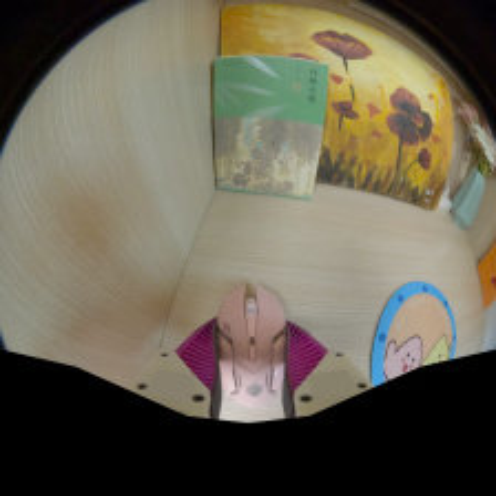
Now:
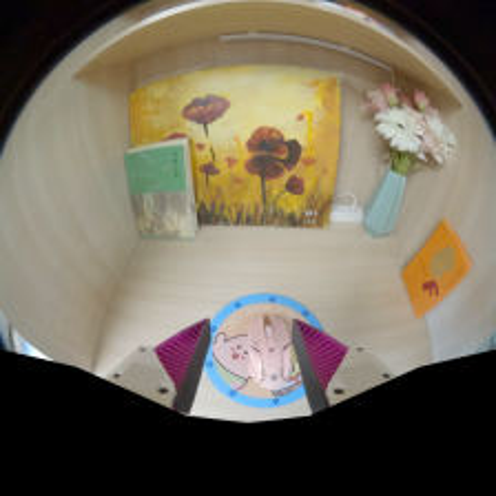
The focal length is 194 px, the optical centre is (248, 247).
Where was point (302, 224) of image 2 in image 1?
[420, 202]
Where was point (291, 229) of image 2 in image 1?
[409, 205]
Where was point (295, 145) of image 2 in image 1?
[428, 118]
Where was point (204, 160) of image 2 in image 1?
[341, 97]
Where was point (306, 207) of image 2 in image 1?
[428, 184]
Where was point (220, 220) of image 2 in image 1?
[344, 179]
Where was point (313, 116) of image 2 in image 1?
[438, 100]
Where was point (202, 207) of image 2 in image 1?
[326, 156]
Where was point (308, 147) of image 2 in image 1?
[436, 125]
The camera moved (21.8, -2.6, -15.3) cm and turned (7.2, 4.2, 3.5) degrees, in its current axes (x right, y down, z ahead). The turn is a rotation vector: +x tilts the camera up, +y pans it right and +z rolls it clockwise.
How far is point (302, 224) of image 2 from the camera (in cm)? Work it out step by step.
In image 1: (420, 202)
Lens distortion: too large to triangulate
Depth by eye: about 47.8 cm
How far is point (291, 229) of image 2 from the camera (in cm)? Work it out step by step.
In image 1: (409, 205)
Lens distortion: too large to triangulate
Depth by eye: about 48.9 cm
